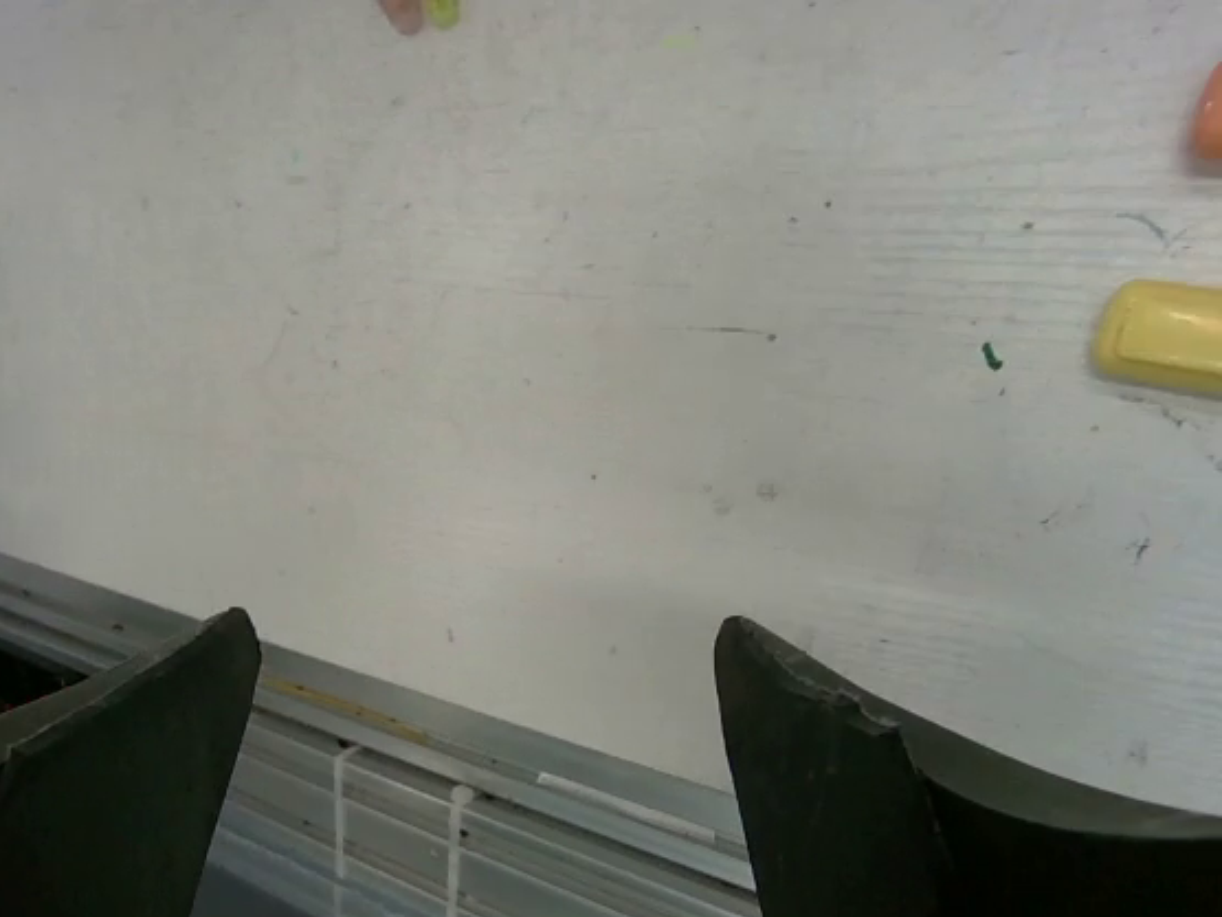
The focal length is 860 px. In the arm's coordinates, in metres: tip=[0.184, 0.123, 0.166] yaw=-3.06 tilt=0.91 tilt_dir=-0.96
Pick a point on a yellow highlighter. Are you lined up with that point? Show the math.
Yellow highlighter: pixel (1161, 328)
Going straight down, the gripper lands at: (761, 538)
Offset right in the image ≈ 0.099 m
Offset up in the image ≈ 0.060 m
Image right, in the arm's axes = (cos(yaw), sin(yaw)) = (cos(-3.06), sin(-3.06)) = (-0.997, -0.082)
Image up, in the arm's axes = (-sin(yaw), cos(yaw)) = (0.082, -0.997)
Move = offset right × image right + offset up × image up = 0.099 × (-0.997, -0.082) + 0.060 × (0.082, -0.997) = (-0.094, -0.068) m
New position = tip + move = (0.184, 0.123) + (-0.094, -0.068) = (0.090, 0.055) m
Distance to move = √((-0.094)² + (-0.068)²) = 0.116 m
Lined up (within 0.02 m)? 0.116 ≥ 0.02, so no
